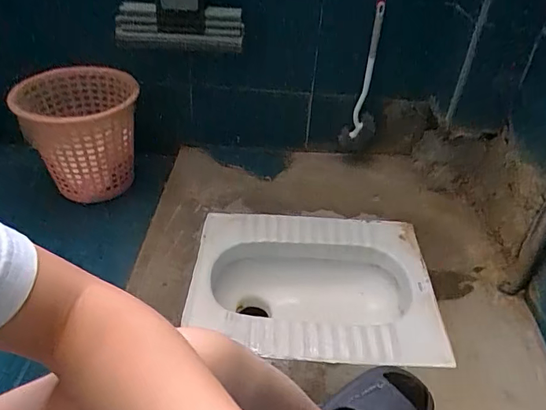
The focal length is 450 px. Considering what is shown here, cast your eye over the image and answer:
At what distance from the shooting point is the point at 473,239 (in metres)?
1.077

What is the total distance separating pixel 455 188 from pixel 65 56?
1.049 meters

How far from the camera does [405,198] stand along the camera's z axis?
3.876ft

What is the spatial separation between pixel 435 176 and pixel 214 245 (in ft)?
2.039

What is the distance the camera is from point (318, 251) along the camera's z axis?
1031 mm

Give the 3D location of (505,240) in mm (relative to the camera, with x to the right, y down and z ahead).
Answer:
(521, 79, 1004)

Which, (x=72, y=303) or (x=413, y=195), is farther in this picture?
(x=413, y=195)

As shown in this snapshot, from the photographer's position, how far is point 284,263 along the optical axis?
1.027m

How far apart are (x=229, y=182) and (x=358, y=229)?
15.23 inches

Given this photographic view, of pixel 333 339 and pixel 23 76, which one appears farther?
pixel 23 76

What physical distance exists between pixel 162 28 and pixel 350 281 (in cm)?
67.7

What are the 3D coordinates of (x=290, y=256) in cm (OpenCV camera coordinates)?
(4.1, 11.8, 103.2)

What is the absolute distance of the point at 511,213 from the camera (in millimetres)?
993

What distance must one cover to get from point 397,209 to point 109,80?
0.774 metres

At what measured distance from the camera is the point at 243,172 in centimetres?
122.1

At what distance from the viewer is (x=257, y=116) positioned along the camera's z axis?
1.269m

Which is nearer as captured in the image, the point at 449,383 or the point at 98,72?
the point at 449,383

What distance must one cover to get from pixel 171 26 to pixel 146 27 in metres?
0.052

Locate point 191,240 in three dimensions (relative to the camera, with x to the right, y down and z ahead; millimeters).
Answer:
(-183, 78, 1002)

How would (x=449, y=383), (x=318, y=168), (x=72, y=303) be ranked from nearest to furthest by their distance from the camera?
(x=72, y=303)
(x=449, y=383)
(x=318, y=168)

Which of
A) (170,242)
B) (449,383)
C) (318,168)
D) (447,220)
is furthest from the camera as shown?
(318,168)

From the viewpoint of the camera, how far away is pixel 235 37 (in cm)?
92.4

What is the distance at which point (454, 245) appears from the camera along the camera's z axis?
3.608ft
